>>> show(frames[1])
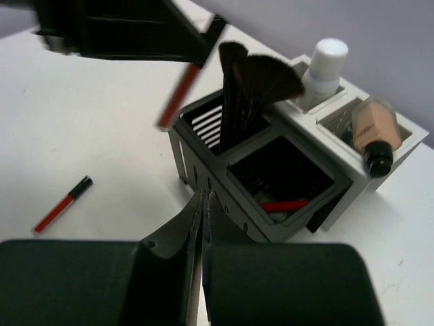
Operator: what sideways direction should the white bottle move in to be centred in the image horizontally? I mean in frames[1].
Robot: Left.
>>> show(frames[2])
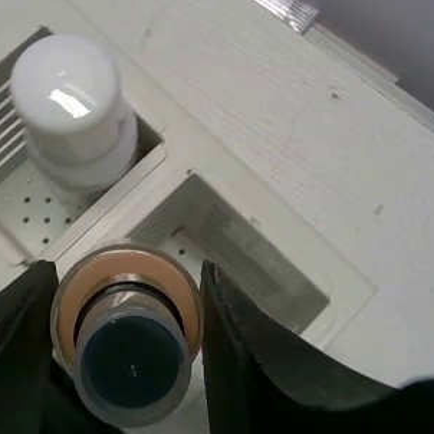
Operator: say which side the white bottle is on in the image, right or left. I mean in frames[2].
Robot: Left.
